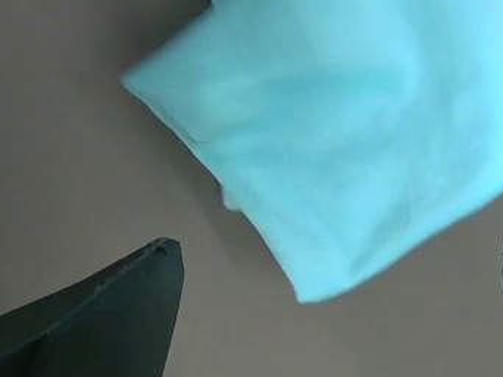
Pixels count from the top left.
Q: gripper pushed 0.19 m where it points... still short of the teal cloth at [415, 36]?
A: no
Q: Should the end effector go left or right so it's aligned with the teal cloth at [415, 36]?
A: right
